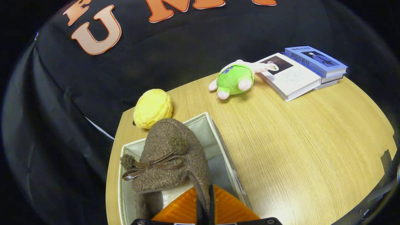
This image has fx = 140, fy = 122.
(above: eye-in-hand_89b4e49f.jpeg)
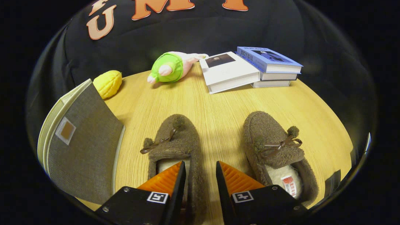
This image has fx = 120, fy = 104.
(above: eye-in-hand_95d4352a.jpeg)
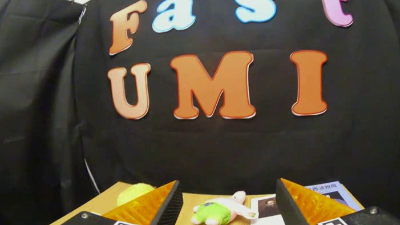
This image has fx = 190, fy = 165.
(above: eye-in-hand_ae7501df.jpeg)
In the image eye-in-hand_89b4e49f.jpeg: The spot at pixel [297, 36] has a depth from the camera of fifty-eight centimetres.
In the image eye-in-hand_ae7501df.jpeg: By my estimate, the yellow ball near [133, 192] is sixty-two centimetres from the camera.
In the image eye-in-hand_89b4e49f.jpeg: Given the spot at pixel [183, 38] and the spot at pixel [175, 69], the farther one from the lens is the spot at pixel [175, 69].
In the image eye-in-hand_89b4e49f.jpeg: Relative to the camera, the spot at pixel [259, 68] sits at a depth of forty-two centimetres.
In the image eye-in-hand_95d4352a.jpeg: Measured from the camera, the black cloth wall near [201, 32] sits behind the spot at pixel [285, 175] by forty-one centimetres.
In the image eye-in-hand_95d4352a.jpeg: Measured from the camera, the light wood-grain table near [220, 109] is thirty centimetres away.
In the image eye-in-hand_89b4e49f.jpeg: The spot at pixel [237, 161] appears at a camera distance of thirty-one centimetres.
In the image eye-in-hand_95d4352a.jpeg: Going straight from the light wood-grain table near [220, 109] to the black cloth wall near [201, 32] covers fifty-four centimetres.
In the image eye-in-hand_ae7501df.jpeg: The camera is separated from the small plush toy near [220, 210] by forty-eight centimetres.
